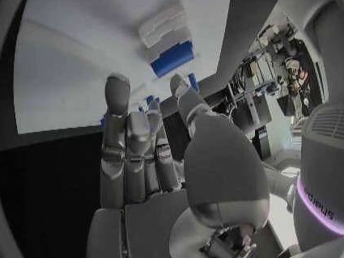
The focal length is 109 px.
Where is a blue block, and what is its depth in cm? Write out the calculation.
Position in the image: (172, 64)
Edge pixels: (153, 69), (192, 47)
Span in the image = sqrt((192 - 153)**2 + (69 - 47)**2) = 45 px
Physical span ~ 6.0 cm
Distance from the camera = focal length * physical span / span in the image = 109 * 6.0 / 45 = 14.5 cm
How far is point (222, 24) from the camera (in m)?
0.139
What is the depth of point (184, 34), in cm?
13.6
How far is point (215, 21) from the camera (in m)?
0.130
